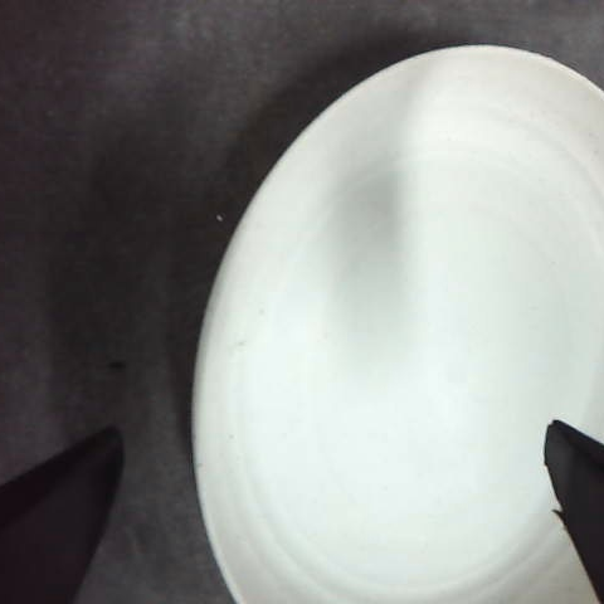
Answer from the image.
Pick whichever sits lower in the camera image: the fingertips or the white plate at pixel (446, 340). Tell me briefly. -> In the camera image, the fingertips appear lower than the white plate at pixel (446, 340).
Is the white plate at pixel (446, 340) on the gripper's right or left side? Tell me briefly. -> Looks like right.
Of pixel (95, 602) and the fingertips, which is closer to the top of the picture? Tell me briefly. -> The fingertips are closer to the top edge than pixel (95, 602).
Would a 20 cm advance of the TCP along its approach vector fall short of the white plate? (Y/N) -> N
